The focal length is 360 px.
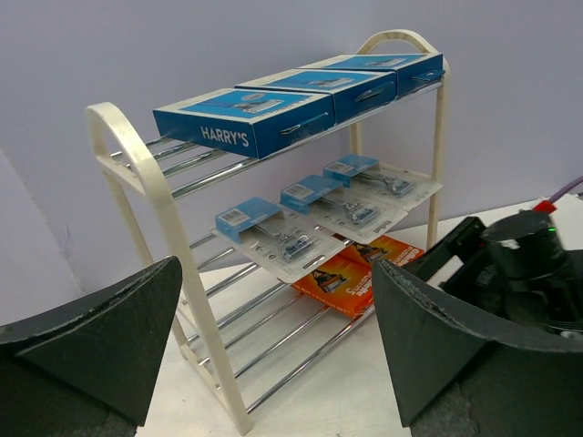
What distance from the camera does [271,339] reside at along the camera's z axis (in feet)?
1.970

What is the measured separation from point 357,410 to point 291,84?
43.8 centimetres

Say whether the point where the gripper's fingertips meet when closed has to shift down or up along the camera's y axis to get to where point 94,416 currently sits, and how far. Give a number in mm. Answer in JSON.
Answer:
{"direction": "down", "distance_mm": 28}

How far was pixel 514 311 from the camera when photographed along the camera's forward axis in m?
0.328

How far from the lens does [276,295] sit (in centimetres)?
68.7

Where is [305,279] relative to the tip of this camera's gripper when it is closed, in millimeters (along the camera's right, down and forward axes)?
(34, 85, 488)

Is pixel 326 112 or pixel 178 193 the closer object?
pixel 178 193

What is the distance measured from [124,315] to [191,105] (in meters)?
0.371

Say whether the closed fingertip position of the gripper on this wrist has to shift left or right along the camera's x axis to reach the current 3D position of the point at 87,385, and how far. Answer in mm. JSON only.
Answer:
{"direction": "left", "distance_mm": 40}

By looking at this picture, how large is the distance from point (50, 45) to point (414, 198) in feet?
1.958

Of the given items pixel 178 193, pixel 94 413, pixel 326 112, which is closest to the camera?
pixel 94 413

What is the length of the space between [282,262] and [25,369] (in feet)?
1.299

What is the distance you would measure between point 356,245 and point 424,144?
0.252m

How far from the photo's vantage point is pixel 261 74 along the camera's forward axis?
1.983 feet

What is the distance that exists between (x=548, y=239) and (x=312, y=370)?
371 mm

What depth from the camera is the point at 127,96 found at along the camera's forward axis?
58.5cm

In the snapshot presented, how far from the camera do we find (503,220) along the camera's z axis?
32.2cm

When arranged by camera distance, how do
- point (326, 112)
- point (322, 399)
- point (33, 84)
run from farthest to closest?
point (33, 84) > point (322, 399) > point (326, 112)

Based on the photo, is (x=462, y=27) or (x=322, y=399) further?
(x=462, y=27)

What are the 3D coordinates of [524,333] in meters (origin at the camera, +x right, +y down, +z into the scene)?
(0.049, 0.023, 0.073)

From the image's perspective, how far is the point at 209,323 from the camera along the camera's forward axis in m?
0.363

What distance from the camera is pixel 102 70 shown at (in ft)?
1.835

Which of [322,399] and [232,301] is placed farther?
[232,301]

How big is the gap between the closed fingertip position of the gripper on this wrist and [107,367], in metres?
0.076

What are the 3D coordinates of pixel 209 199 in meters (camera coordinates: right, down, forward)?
(-0.159, -0.046, 0.719)

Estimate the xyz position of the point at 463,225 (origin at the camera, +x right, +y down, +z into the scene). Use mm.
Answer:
(210, 3, 430)

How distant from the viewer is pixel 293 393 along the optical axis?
1.676ft
